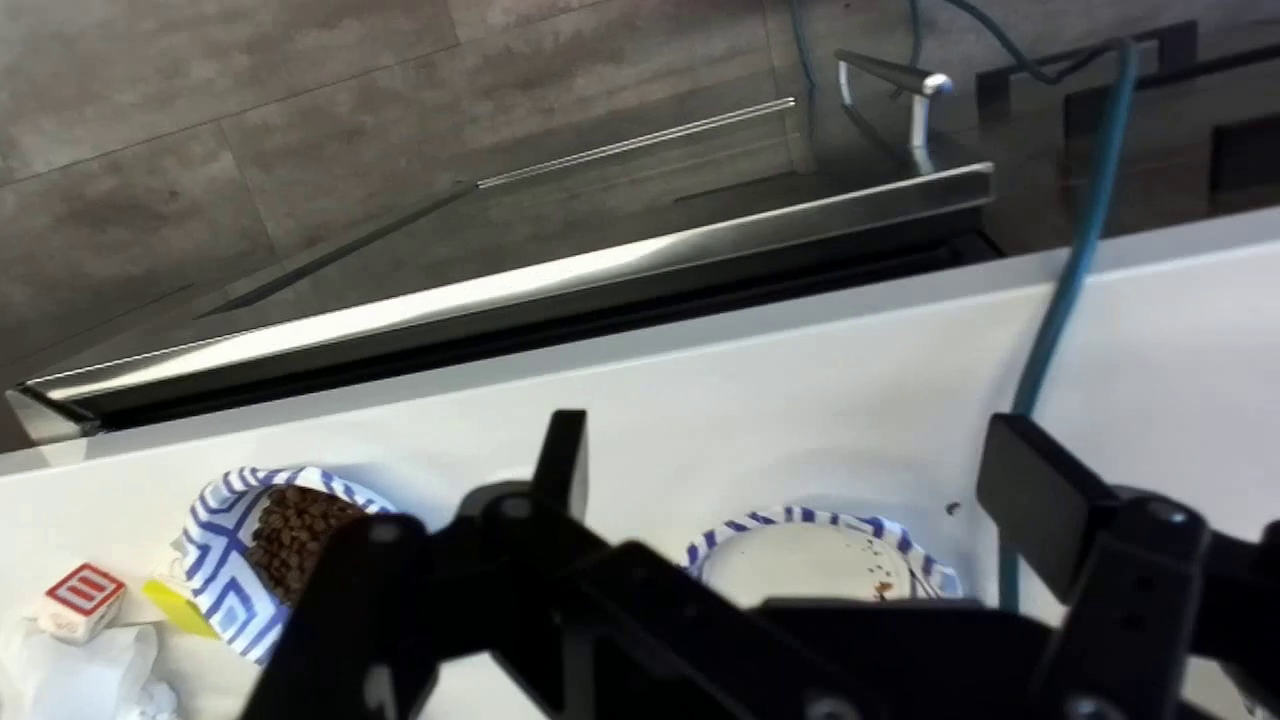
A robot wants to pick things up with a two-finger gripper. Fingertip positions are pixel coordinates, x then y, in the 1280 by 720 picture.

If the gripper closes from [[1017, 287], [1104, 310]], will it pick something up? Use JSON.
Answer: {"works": true}

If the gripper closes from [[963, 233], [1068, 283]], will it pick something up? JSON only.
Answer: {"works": false, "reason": "slips"}

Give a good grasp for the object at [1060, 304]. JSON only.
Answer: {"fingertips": [[1008, 314], [1078, 339]]}

